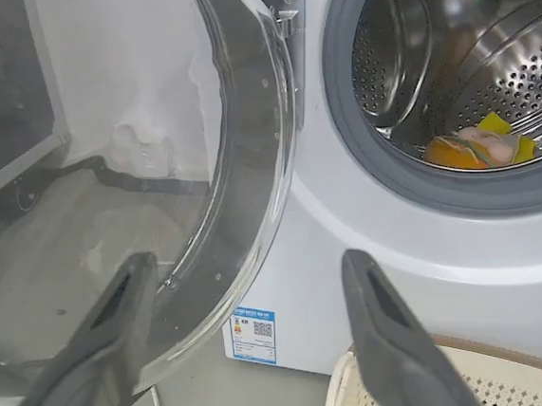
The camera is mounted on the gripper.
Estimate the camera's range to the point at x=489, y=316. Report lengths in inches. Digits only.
22.0
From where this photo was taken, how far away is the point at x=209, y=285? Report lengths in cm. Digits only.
33.7
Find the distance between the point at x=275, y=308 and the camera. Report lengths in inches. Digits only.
25.1
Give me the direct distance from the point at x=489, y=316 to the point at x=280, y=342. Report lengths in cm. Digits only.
28.1
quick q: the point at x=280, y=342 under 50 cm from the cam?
nope
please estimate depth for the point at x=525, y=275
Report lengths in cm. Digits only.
52.7
